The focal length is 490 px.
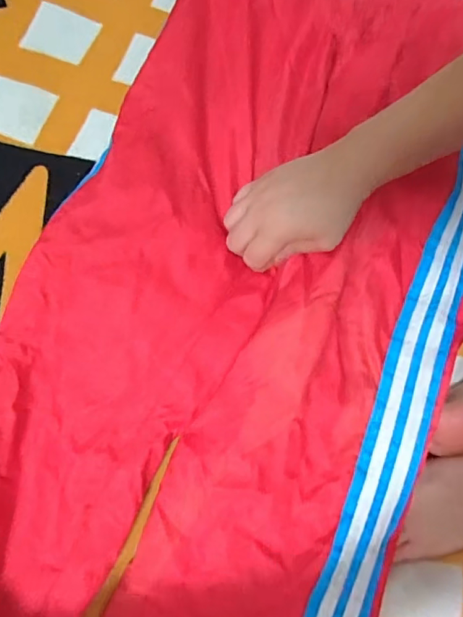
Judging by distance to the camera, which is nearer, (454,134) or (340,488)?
(454,134)

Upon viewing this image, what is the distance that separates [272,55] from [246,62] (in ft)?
0.089

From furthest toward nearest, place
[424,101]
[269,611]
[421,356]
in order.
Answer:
[421,356]
[269,611]
[424,101]

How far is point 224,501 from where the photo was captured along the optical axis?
390 millimetres

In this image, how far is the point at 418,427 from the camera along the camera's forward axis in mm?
413

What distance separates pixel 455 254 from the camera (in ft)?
1.485

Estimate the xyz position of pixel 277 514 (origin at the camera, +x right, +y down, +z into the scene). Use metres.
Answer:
(0.034, 0.156, 0.397)

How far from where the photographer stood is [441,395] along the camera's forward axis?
42.1cm

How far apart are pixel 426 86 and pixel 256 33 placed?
0.659 ft

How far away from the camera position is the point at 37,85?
0.457 m

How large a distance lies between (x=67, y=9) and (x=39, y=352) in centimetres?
35.5

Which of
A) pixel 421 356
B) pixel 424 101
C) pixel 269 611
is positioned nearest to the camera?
pixel 424 101

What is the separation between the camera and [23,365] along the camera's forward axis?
0.386m

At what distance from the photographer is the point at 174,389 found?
39.4 cm

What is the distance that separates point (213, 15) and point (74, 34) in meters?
0.143

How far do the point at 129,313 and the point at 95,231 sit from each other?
7.3 cm

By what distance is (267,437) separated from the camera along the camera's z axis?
1.335 feet

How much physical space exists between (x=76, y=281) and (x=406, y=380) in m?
0.287

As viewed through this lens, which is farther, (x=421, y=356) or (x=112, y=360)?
(x=421, y=356)

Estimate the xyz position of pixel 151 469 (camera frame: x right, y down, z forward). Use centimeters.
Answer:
(-6.3, 12.0, 38.3)

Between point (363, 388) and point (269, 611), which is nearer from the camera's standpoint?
point (269, 611)

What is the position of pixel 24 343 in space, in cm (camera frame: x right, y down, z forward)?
(-16.8, 2.5, 38.9)

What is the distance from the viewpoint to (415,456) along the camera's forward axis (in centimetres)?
41.2
